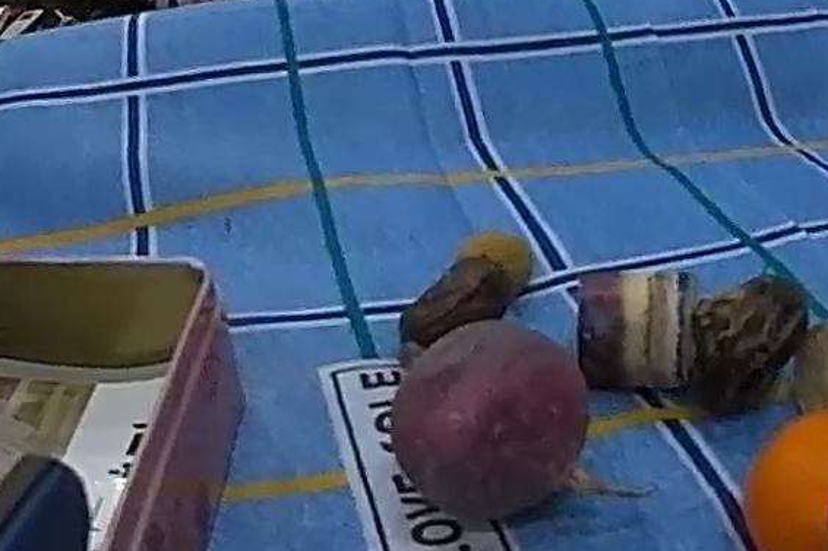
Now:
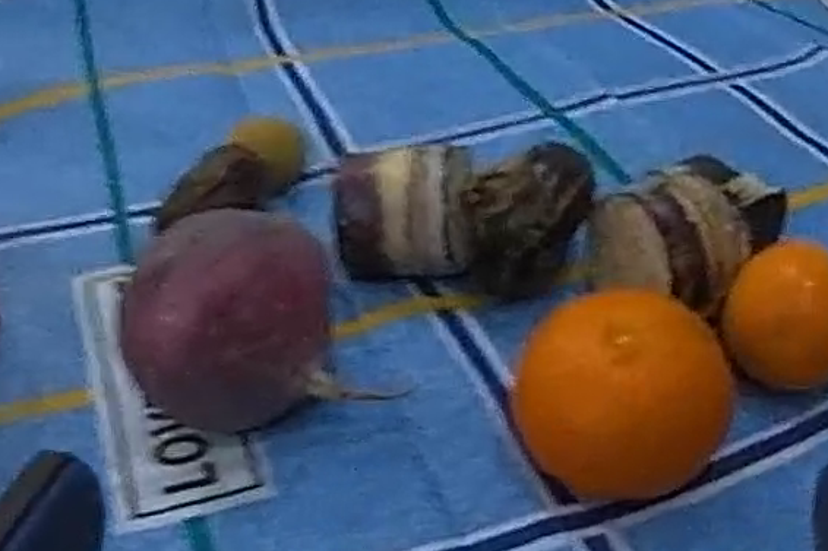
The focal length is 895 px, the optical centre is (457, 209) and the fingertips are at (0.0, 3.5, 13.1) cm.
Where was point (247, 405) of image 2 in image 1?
[510, 496]
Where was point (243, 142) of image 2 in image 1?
[487, 254]
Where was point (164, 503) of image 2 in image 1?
out of view
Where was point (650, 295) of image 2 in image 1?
out of view
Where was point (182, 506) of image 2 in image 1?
out of view
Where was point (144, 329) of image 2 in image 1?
[429, 425]
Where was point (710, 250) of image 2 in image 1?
out of view
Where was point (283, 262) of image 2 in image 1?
[556, 372]
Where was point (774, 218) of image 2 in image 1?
out of view
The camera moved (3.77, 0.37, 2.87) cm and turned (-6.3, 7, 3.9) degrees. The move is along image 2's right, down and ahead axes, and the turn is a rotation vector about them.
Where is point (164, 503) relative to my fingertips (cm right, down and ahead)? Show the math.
Match in image 1: out of view, so can't triangulate
Depth by eye ≈ 18.6 cm
Right of the camera ≈ -6.6 cm
Down from the camera ≈ 6.6 cm
From the fingertips = (right, down, depth) - fingertips = (-6.6, 6.6, 18.6) - (0.0, 3.5, 13.1) = (-6.6, 3.1, 5.5) cm
Between the fingers? no
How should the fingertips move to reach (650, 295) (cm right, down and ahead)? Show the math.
Match in image 1: out of view, so can't triangulate
Depth by eye ≈ 19.2 cm
Right of the camera = (x - centre x) * depth / focal length = (650 - 457) * 19.2 / 895 = 4.1 cm
Down from the camera = (y - centre y) * depth / focal length = (295 - 209) * 19.2 / 895 = 1.8 cm
From the fingertips = (right, down, depth) - fingertips = (4.1, 1.8, 19.2) - (0.0, 3.5, 13.1) = (4.1, -1.7, 6.1) cm
Between the fingers? no
